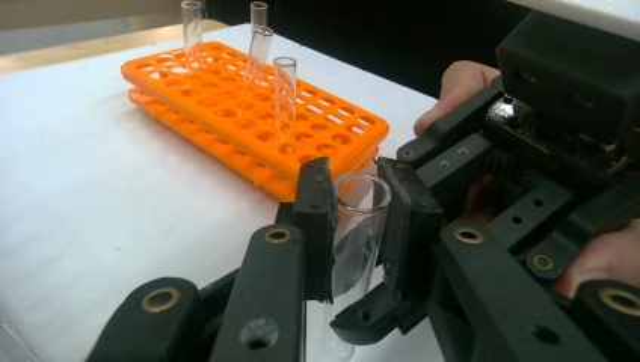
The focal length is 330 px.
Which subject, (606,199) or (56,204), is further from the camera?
(56,204)

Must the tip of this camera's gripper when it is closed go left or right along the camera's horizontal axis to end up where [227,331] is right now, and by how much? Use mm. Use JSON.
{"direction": "left", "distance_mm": 24}

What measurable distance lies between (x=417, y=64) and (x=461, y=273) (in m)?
1.095

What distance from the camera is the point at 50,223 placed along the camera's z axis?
226mm

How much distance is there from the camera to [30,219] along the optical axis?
8.92 inches

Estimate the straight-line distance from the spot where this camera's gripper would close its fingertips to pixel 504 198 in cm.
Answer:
8.1

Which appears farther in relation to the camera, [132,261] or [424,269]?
[132,261]

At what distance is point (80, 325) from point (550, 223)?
234mm

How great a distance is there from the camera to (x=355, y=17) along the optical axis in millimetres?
1115

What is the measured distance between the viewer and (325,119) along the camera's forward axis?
0.297 m

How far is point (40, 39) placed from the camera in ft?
5.678

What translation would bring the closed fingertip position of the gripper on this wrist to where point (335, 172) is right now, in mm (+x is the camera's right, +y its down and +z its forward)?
(2, -8, 136)

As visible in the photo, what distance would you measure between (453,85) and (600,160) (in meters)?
0.067

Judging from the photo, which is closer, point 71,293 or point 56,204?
point 71,293

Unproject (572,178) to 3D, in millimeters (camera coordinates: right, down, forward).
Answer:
(88, -1, 113)

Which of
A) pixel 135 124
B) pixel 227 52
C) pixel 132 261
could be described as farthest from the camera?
pixel 227 52

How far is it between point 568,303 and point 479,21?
1.028 m

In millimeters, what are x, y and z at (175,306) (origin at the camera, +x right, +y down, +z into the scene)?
(-25, 22, 57)

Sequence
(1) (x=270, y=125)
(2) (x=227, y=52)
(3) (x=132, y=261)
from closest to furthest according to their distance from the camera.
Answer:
(3) (x=132, y=261), (1) (x=270, y=125), (2) (x=227, y=52)

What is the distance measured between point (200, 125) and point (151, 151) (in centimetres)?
6.0

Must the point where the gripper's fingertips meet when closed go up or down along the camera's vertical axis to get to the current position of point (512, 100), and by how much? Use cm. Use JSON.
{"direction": "up", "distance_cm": 3.4}

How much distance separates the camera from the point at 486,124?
13.2cm

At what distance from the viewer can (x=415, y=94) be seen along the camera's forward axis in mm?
479

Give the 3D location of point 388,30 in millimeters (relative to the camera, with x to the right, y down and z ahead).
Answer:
(224, -488, 1060)

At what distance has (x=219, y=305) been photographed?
7.1cm

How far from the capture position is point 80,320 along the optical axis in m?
0.184

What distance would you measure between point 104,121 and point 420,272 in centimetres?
34.7
